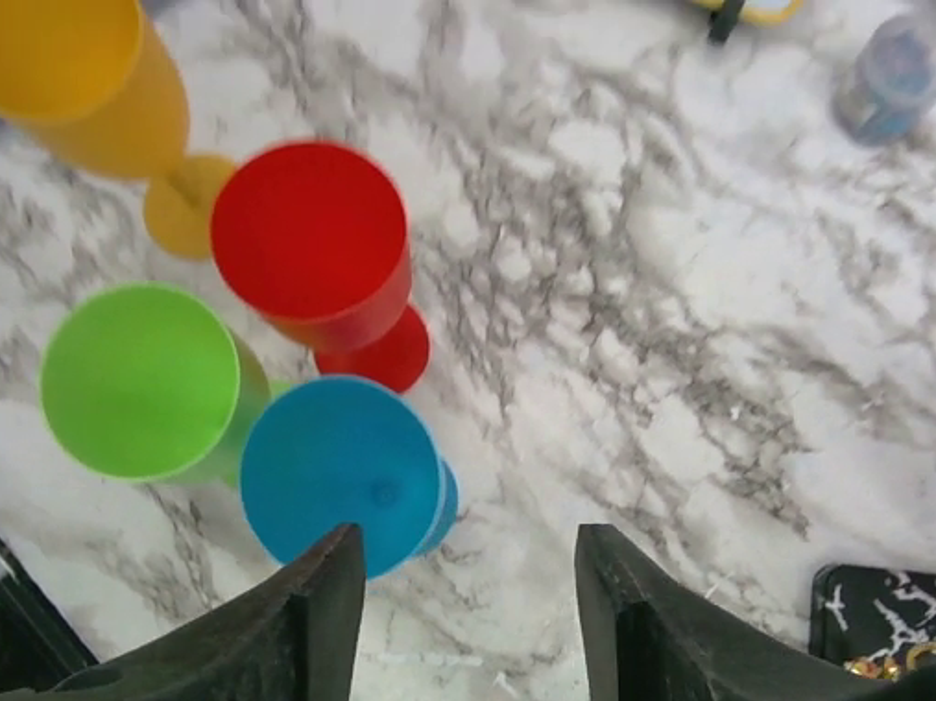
the green cup seen at (x=154, y=392) width (real) - 8.8 centimeters
the red cup seen at (x=309, y=220) depth - 34.4 centimeters
the green cup seen at (x=154, y=392) distance from viewpoint - 35.2 centimeters
